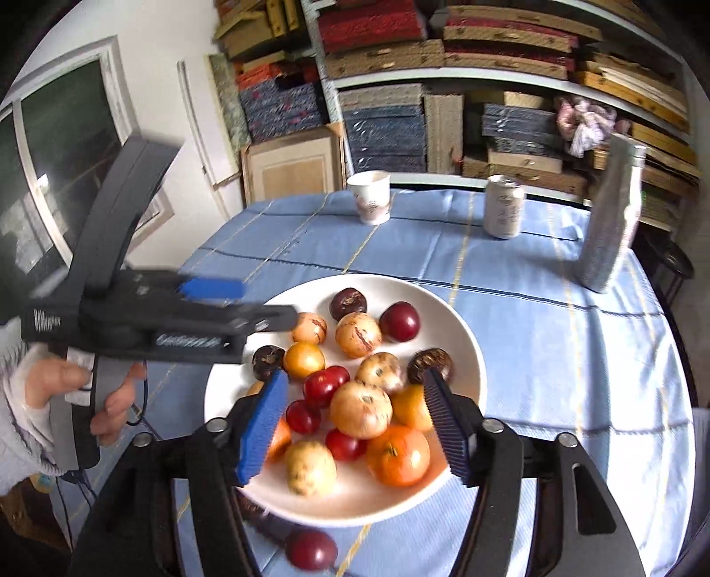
[request] What's the camera depth reading for the spot at x=171, y=369?
[reply] 0.307m
[request] The spot at x=412, y=106 vs the spot at x=275, y=322: is the first one nearer the camera? Yes or no?
[reply] no
[request] What's the depth of the spot at x=286, y=463 in this frame?
[reply] 0.162m
